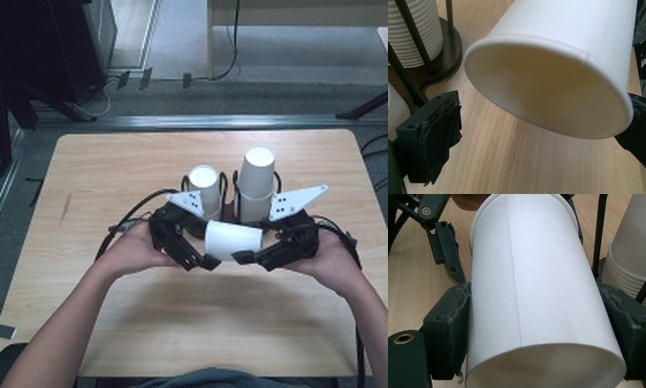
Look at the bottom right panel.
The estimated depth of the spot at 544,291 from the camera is 7 cm.
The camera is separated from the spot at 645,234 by 16 cm.
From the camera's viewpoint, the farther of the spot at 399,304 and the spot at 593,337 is the spot at 399,304.
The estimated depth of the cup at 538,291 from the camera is 7 cm.
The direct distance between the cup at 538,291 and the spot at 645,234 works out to 14 cm.
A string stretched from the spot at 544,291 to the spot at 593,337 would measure 2 cm.
